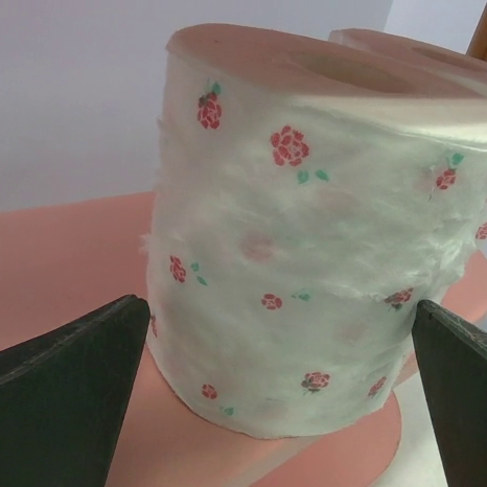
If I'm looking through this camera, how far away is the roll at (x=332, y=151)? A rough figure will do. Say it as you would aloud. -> ten centimetres
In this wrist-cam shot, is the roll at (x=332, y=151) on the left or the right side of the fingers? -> right
